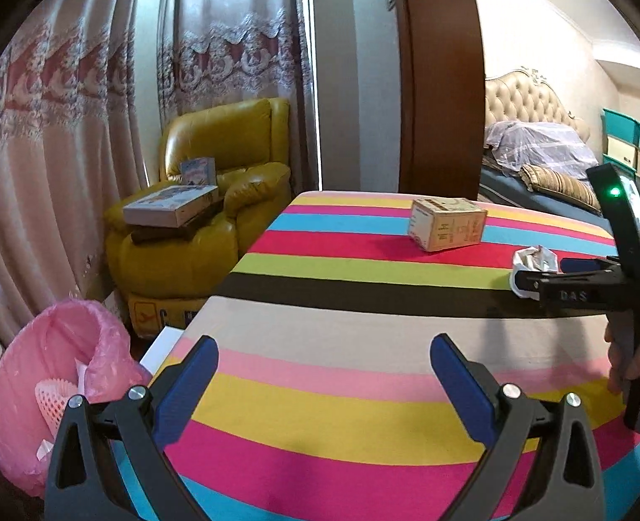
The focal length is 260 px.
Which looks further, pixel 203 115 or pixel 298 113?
pixel 298 113

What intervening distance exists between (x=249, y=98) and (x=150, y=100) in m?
0.692

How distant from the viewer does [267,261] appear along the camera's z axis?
30.8 centimetres

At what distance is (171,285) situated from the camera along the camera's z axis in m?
0.868

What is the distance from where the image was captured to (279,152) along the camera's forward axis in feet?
4.472

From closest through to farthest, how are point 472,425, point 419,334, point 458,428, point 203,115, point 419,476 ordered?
1. point 472,425
2. point 419,476
3. point 458,428
4. point 419,334
5. point 203,115

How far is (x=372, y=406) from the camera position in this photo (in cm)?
14.6

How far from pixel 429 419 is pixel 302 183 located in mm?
1691

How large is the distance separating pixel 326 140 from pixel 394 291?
54.19 inches

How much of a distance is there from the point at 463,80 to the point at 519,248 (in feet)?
1.883

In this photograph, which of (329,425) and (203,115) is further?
(203,115)

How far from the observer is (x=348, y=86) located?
47.75 inches

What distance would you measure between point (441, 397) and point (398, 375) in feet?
0.118

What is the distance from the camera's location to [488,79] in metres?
1.321

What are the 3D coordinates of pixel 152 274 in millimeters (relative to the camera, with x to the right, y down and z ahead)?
(-655, 53, 857)

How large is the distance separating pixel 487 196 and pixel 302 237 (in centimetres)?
155.7

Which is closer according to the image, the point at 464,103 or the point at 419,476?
the point at 419,476

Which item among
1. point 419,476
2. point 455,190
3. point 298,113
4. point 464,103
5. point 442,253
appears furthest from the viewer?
point 298,113

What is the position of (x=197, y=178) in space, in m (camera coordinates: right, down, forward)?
(-0.622, -0.419, 1.160)

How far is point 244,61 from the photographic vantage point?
50.63 inches

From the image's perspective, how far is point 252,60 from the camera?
1282mm

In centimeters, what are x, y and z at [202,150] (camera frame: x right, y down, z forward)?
(-67.0, -62.7, 127.4)

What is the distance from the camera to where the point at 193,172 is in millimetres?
1153
